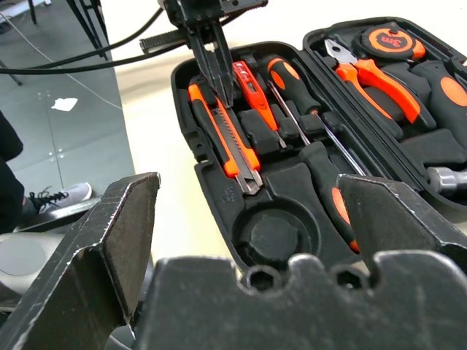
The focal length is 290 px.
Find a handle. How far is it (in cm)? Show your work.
Pixel: (286, 78)
Edges: (282, 93), (301, 79)
Size in pixels = sqrt((301 - 282)^2 + (93 - 79)^2) = 24 px
Actual size: about 2.2 cm
Distance = focal length * actual size / size in pixels = 290 * 2.2 / 24 = 26.6 cm
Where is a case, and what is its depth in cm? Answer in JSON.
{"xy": [274, 224], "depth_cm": 20.2}
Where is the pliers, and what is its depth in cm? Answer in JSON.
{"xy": [355, 71], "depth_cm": 27.7}
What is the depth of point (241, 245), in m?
0.198
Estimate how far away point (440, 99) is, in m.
0.252
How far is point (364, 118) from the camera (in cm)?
24.4
